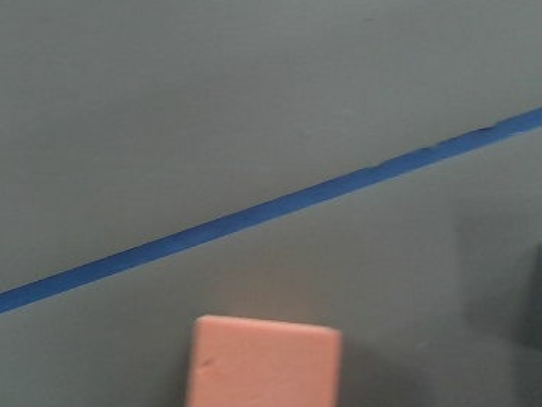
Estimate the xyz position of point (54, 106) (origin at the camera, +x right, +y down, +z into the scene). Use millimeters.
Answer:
(-116, -52, 365)

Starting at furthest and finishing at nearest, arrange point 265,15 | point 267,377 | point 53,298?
point 265,15
point 53,298
point 267,377

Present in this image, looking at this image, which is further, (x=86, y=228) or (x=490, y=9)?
(x=490, y=9)

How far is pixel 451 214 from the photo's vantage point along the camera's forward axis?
14.80 inches

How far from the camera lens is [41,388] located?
1.148ft

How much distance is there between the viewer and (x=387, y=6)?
1.264ft

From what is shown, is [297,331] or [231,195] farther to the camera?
[231,195]

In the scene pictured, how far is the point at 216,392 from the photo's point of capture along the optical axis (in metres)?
0.302

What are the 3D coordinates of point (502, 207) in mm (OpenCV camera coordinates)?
(122, 2, 379)

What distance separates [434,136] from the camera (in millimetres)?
380

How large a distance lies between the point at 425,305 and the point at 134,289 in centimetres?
15.3

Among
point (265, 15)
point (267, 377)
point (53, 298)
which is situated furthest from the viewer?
point (265, 15)

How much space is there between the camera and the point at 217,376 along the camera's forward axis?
30.3 cm

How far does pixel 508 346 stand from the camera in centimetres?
37.1

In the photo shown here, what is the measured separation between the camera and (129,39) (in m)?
0.372

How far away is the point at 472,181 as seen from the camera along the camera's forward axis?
37.9 cm

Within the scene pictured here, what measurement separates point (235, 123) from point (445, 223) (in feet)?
0.404

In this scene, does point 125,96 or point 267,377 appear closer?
point 267,377

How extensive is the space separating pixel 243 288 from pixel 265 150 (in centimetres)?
7.4

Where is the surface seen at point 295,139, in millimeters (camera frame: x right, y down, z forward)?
(13, -34, 374)

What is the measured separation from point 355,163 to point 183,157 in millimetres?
92

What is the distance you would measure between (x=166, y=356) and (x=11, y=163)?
13.1 centimetres

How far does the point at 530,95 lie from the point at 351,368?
0.578ft
